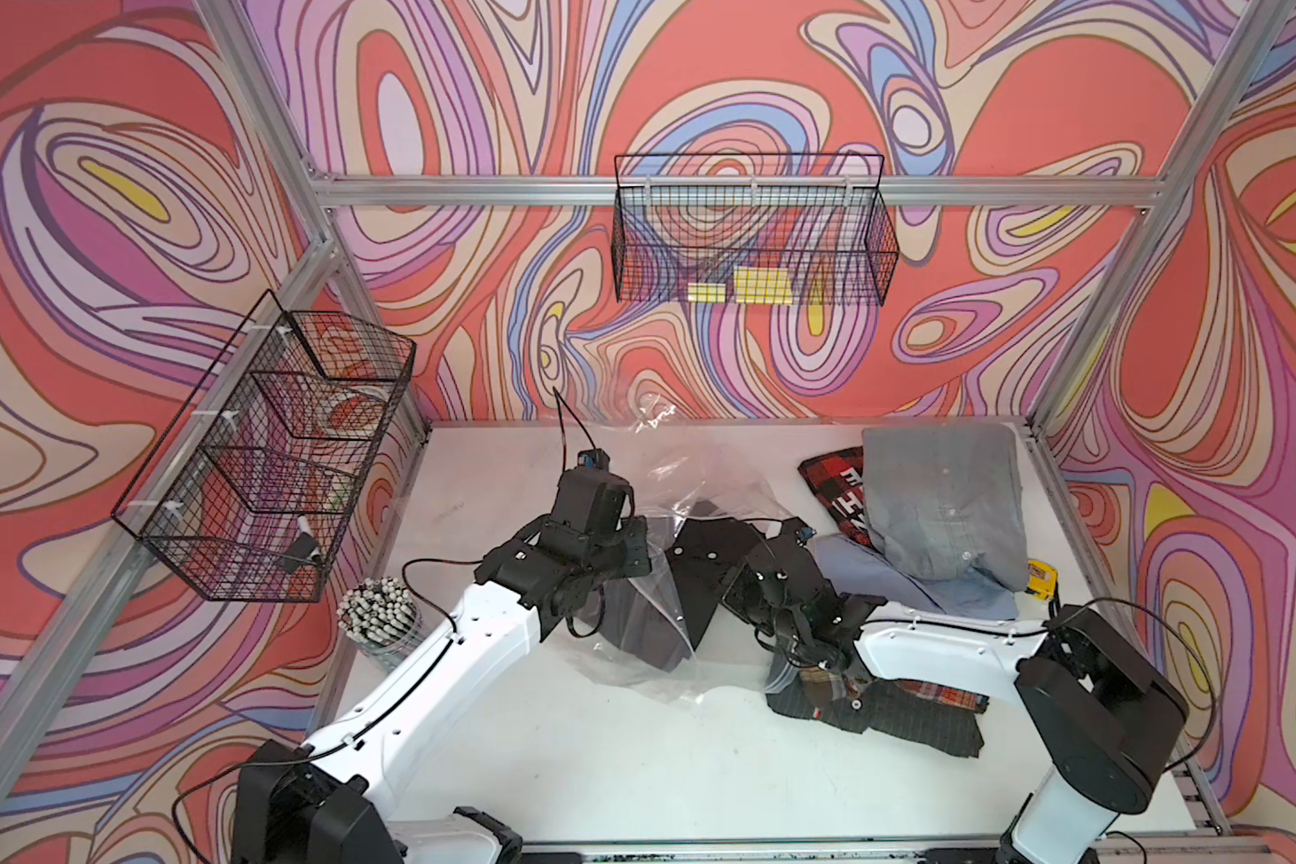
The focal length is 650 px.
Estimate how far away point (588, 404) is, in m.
1.233
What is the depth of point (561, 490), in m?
0.609
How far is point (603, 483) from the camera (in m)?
0.607
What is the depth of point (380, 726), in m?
0.440
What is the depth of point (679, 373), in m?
1.194
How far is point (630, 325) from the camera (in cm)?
111.8
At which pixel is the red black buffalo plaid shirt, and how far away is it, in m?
(837, 480), 1.088 m
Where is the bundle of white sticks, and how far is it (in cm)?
(381, 610), 76.9 cm
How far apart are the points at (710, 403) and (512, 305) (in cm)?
39.8
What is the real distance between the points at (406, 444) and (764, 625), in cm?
83.6
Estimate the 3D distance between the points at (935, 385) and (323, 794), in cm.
111.9
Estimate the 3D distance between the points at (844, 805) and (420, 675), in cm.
58.5
